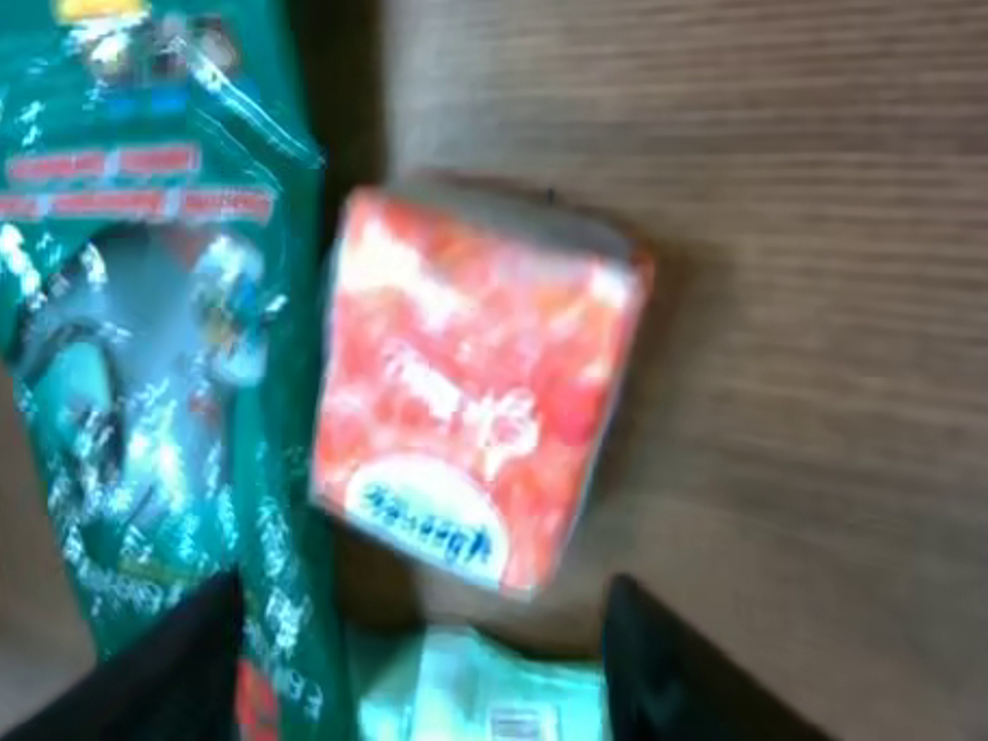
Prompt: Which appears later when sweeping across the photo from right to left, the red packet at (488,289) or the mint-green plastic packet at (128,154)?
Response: the mint-green plastic packet

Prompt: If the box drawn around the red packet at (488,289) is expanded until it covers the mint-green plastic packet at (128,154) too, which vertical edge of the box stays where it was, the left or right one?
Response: right

